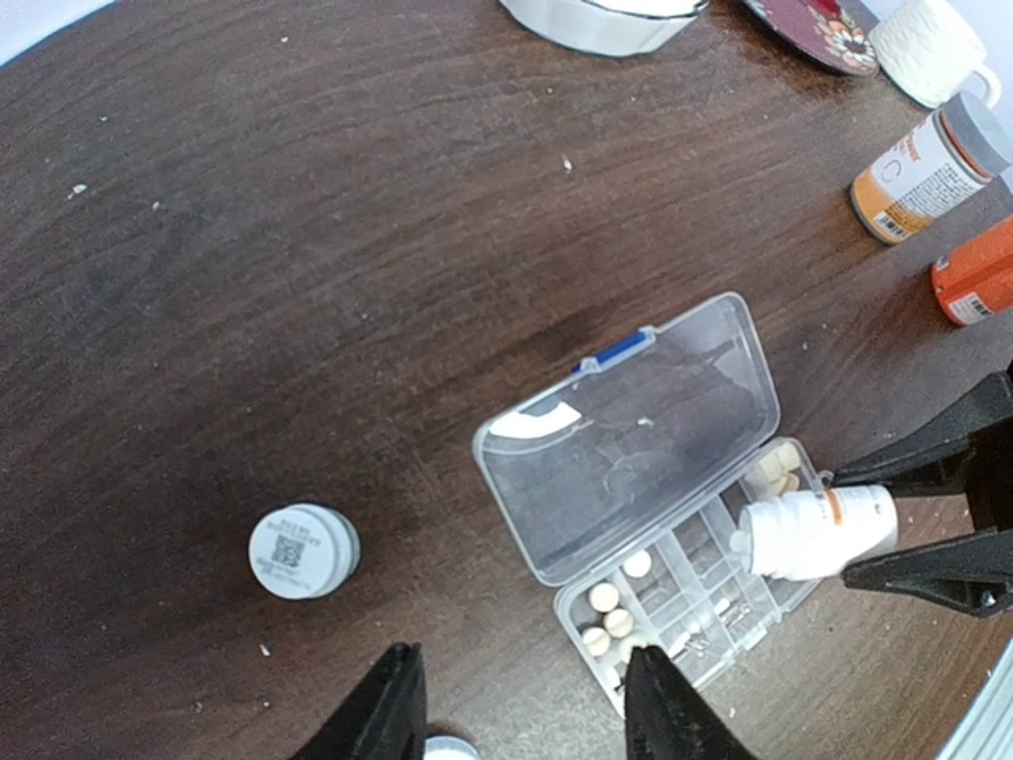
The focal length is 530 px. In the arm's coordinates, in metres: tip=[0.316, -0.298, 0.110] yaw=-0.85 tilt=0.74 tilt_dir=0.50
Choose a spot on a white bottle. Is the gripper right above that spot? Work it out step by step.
White bottle: pixel (796, 537)
Where the gripper would land: (474, 615)
Gap right in the picture ≈ 0.103 m
Gap up in the picture ≈ 0.024 m
Picture right, in the arm's axes = (cos(yaw), sin(yaw)) = (cos(-0.85), sin(-0.85)) = (0.660, -0.751)
Picture up, in the arm's axes = (-sin(yaw), cos(yaw)) = (0.751, 0.660)
Move = gap right × picture right + gap up × picture up = 0.103 × (0.660, -0.751) + 0.024 × (0.751, 0.660) = (0.086, -0.062) m
Target = tip + move = (0.316, -0.298) + (0.086, -0.062) = (0.402, -0.360) m
Distance to move = √(0.086² + (-0.062)²) = 0.106 m
Lined up (within 0.02 m)? 0.106 ≥ 0.02, so no
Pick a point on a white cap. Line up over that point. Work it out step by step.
White cap: pixel (304, 547)
Where the gripper would land: (474, 615)
Gap right in the picture ≈ -0.053 m
Gap up in the picture ≈ 0.023 m
Picture right, in the arm's axes = (cos(yaw), sin(yaw)) = (cos(-0.85), sin(-0.85)) = (0.660, -0.751)
Picture up, in the arm's axes = (-sin(yaw), cos(yaw)) = (0.751, 0.660)
Move = gap right × picture right + gap up × picture up = -0.053 × (0.660, -0.751) + 0.023 × (0.751, 0.660) = (-0.018, 0.055) m
Target = tip + move = (0.316, -0.298) + (-0.018, 0.055) = (0.298, -0.243) m
Distance to move = √((-0.018)² + 0.055²) = 0.058 m
Already lined up (within 0.02 m)? 0.058 ≥ 0.02, so no
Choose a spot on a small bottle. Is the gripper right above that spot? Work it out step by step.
Small bottle: pixel (958, 149)
Where the gripper would land: (474, 615)
Gap right in the picture ≈ 0.242 m
Gap up in the picture ≈ 0.211 m
Picture right, in the arm's axes = (cos(yaw), sin(yaw)) = (cos(-0.85), sin(-0.85)) = (0.660, -0.751)
Picture up, in the arm's axes = (-sin(yaw), cos(yaw)) = (0.751, 0.660)
Move = gap right × picture right + gap up × picture up = 0.242 × (0.660, -0.751) + 0.211 × (0.751, 0.660) = (0.318, -0.042) m
Target = tip + move = (0.316, -0.298) + (0.318, -0.042) = (0.634, -0.340) m
Distance to move = √(0.318² + (-0.042)²) = 0.321 m
Lined up (within 0.02 m)? 0.321 ≥ 0.02, so no
